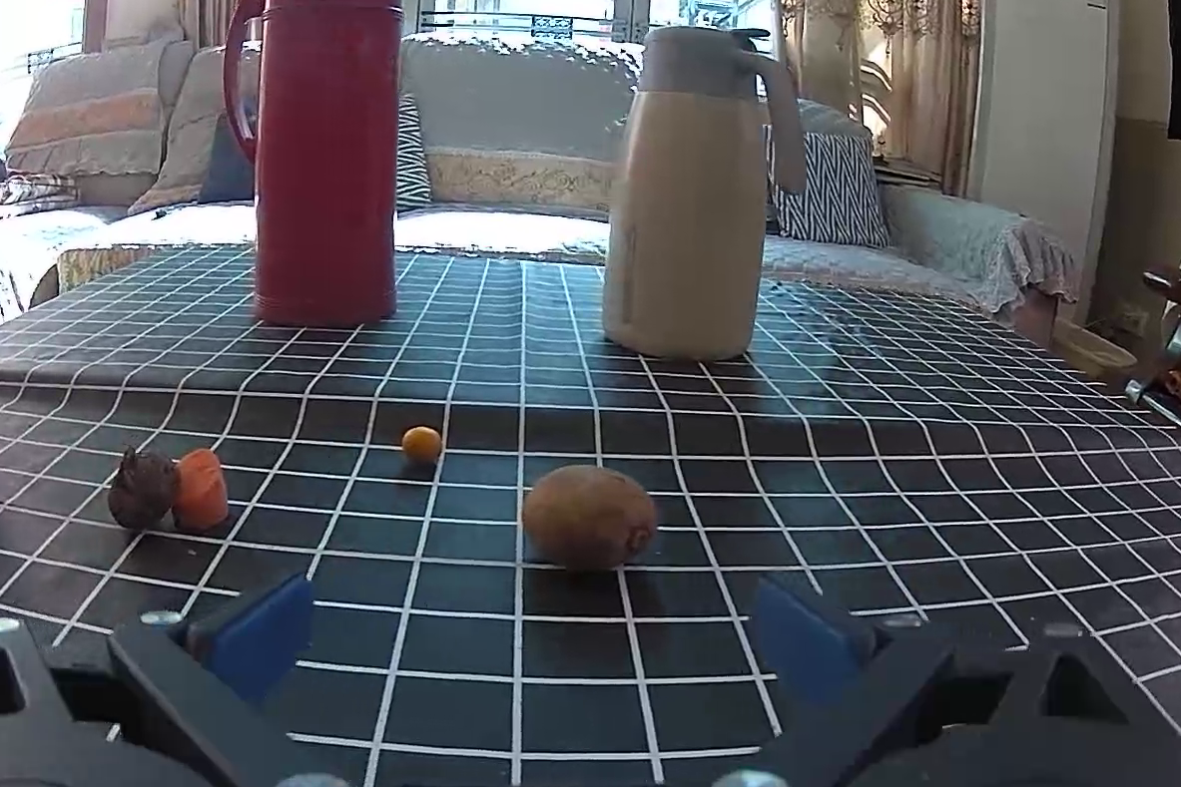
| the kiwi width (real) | 0.06 m |
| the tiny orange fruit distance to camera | 0.41 m |
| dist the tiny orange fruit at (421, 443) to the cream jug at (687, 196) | 0.28 m |
